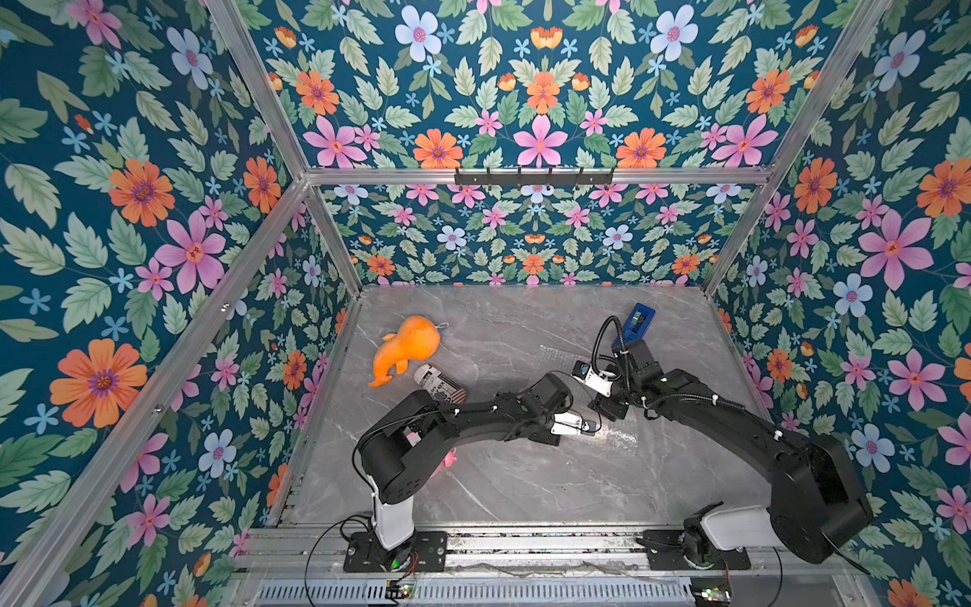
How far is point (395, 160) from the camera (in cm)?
92.7
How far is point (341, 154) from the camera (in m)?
0.917
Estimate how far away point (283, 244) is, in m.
0.904
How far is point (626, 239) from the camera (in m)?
1.124
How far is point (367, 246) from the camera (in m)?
1.144
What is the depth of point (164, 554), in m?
0.601
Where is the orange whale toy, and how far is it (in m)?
(418, 339), 1.005 m
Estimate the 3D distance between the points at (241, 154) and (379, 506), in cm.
73.9
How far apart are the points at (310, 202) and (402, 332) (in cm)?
41.9
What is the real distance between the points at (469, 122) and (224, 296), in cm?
62.1
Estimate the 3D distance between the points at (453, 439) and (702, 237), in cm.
100.0
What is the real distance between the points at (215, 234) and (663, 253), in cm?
113.8
